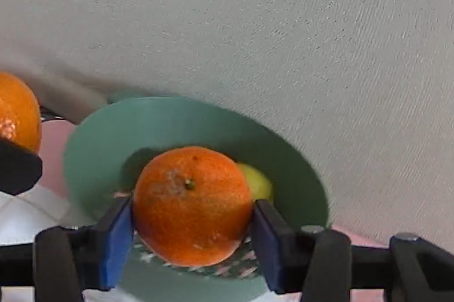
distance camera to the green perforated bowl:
0.361 m.
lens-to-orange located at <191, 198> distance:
0.129 m.
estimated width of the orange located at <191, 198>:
0.038 m.
